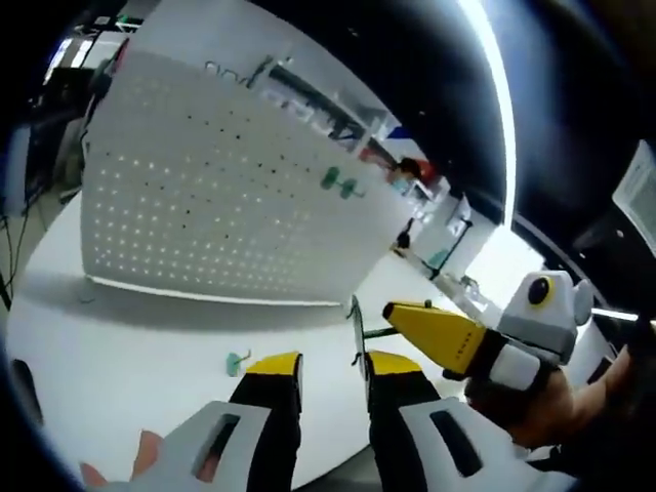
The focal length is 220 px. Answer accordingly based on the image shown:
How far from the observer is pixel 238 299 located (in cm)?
43.3

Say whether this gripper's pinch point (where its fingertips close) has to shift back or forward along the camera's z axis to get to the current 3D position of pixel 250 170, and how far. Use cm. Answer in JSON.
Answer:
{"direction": "forward", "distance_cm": 16.5}

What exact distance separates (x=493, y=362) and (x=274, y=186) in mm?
343

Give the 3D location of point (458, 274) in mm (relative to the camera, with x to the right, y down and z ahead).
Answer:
(3155, 582, 4725)

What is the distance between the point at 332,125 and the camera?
2.656 metres

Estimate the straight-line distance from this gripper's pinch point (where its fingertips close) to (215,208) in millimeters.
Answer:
268

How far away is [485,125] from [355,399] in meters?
3.348

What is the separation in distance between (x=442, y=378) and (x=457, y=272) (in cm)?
499.6

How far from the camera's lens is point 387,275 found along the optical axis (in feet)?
4.132

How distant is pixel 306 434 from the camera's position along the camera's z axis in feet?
0.834

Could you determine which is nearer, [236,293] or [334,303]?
[236,293]

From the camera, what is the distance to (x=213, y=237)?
0.319 metres

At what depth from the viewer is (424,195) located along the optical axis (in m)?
4.460

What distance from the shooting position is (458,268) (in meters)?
4.764

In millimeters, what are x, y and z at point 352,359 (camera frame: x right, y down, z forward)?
(51, 262, 480)

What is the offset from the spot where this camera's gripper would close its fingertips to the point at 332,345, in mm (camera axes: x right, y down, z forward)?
(6, 178, 365)

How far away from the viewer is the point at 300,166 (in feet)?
1.084

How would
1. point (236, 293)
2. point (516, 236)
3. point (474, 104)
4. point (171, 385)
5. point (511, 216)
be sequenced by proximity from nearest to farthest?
point (171, 385) → point (236, 293) → point (474, 104) → point (511, 216) → point (516, 236)

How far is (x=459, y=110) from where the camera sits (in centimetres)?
212.3

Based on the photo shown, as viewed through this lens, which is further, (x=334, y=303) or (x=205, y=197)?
(x=334, y=303)

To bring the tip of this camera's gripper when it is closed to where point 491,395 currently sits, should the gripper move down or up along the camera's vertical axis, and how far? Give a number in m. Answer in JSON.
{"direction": "down", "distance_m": 0.033}

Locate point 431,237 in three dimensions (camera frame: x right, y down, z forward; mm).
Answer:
(2453, -328, 4968)

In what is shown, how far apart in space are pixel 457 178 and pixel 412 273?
376.7cm

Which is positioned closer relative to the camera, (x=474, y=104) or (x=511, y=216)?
(x=474, y=104)

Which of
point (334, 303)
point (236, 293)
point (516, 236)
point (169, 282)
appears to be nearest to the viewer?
point (169, 282)

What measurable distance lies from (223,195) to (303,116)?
2046mm

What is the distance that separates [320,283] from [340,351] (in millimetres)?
179
